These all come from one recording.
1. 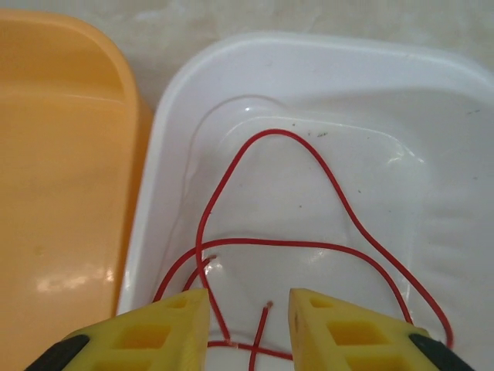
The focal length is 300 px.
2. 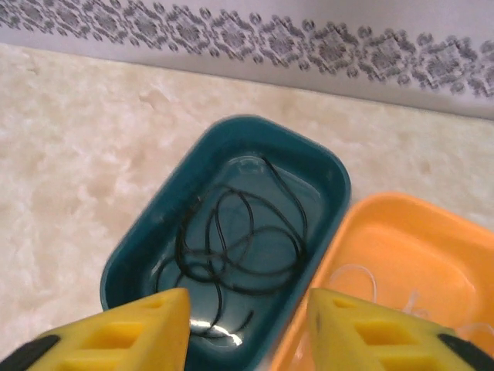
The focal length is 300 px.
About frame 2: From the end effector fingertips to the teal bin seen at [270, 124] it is 25.0 centimetres.
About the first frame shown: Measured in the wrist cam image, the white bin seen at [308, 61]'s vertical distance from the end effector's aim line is 6.4 centimetres up.
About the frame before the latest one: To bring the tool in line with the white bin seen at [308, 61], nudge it right.
